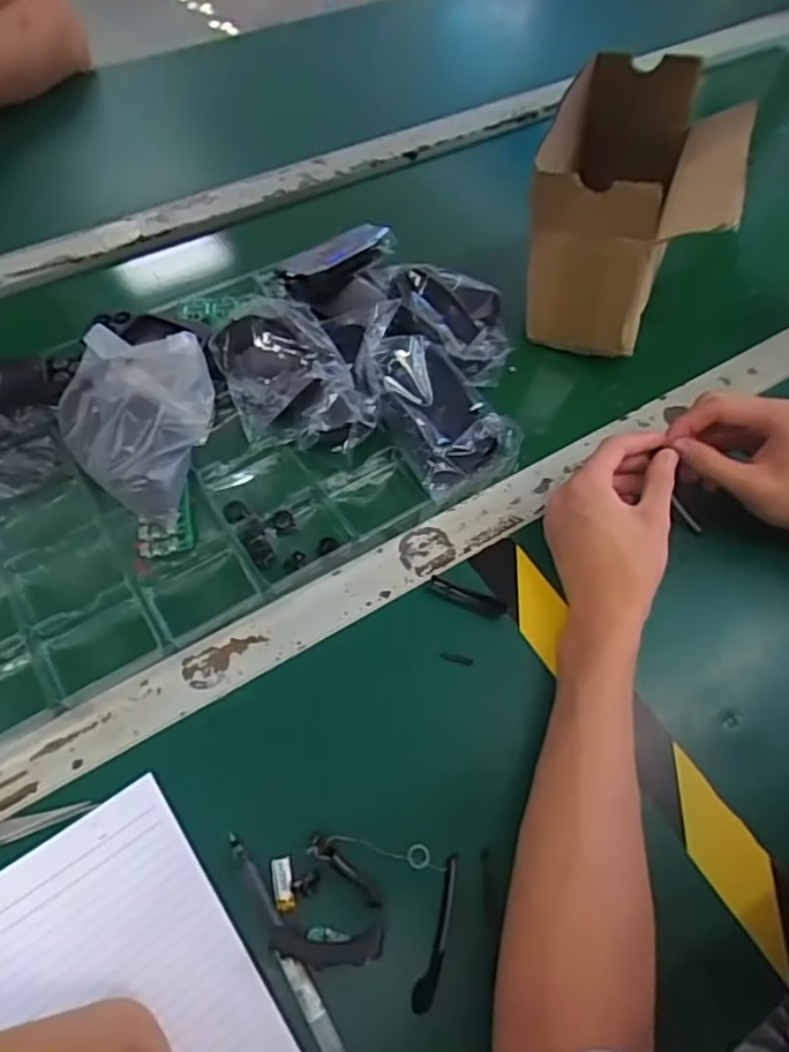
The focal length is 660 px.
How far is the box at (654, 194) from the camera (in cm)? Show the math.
Opposite edges: (622, 52), (622, 357)
Physical span ~ 25.3 cm
Apparent span = 357 - 52 = 305 px
Depth = focal length * physical span / apparent span = 660 * 25.3 / 305 = 54.7 cm
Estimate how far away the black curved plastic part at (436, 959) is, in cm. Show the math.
Opposite edges: (457, 856), (416, 1015)
Physical span ~ 8.6 cm
Apparent span = sqrt((457 - 416)**2 + (1015 - 856)**2) = 164 px
Depth = focal length * physical span / apparent span = 660 * 8.6 / 164 = 34.6 cm
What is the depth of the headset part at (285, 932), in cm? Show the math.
Opposite edges: (231, 847), (383, 931)
Physical span ~ 9.1 cm
Apparent span = sqrt((383 - 231)**2 + (931 - 847)**2) = 174 px
Depth = focal length * physical span / apparent span = 660 * 9.1 / 174 = 34.5 cm
